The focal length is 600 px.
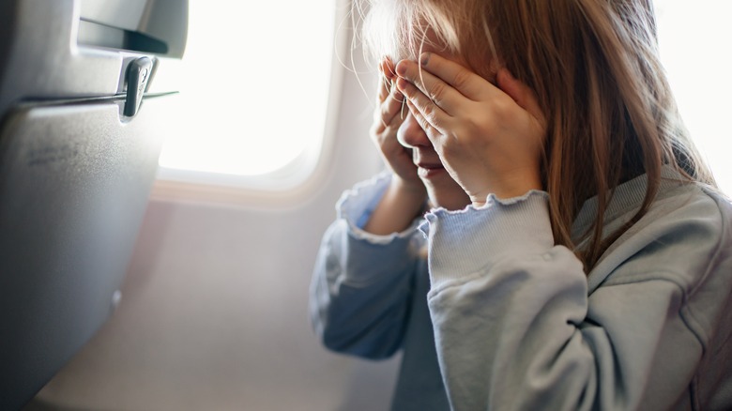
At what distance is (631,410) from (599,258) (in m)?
0.16

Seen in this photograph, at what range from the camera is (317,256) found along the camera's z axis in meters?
1.04

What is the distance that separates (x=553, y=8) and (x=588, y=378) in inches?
13.8

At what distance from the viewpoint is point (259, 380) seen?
1.04 metres

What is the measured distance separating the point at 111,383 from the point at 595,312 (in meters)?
0.81

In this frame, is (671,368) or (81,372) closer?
(671,368)

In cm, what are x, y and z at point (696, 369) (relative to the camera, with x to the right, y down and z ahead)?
(31, 15, 55)

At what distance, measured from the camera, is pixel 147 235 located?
40.2 inches

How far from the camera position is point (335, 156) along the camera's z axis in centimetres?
100

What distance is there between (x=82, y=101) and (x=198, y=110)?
0.66 meters

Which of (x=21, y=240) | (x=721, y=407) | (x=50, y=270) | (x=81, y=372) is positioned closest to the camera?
(x=21, y=240)

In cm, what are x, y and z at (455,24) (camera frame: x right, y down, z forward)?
(9, -18, 58)

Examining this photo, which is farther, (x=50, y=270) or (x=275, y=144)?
(x=275, y=144)

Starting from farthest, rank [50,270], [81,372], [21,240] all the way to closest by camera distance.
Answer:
[81,372], [50,270], [21,240]

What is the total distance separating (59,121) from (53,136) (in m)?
0.01

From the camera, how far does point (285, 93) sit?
3.40ft

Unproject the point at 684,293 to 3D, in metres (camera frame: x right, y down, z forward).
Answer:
(0.27, 0.08, 0.52)

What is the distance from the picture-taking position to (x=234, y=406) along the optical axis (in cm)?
101

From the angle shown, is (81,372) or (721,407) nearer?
(721,407)

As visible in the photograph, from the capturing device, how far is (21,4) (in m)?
0.31

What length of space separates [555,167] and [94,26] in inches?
16.9

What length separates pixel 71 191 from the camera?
0.47m

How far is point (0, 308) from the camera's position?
1.39 feet
